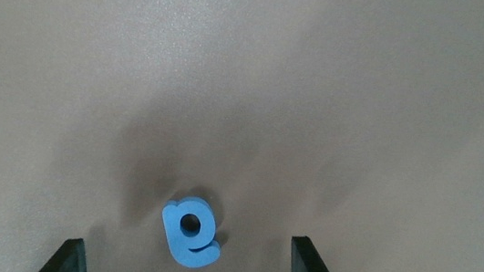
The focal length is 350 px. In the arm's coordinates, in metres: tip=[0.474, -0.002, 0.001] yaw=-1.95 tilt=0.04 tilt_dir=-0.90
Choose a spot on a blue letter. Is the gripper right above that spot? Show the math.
Blue letter: at (193, 249)
Spot straight below the gripper: (189, 242)
Error right in the picture ≈ 0.002 m
Error up in the picture ≈ -0.005 m
Picture right, in the arm's axes = (cos(yaw), sin(yaw)) = (cos(-1.95), sin(-1.95)) = (-0.370, -0.929)
Picture up, in the arm's axes = (-sin(yaw), cos(yaw)) = (0.929, -0.370)
Move = error right × picture right + error up × picture up = 0.002 × (-0.370, -0.929) + (-0.005) × (0.929, -0.370) = (-0.005, 0.000) m
Target = tip + move = (0.474, -0.002) + (-0.005, 0.000) = (0.469, -0.002) m
Length of the move = √((-0.005)² + 0.000²) = 0.005 m
Lined up (within 0.02 m)? 0.005 < 0.02, so yes
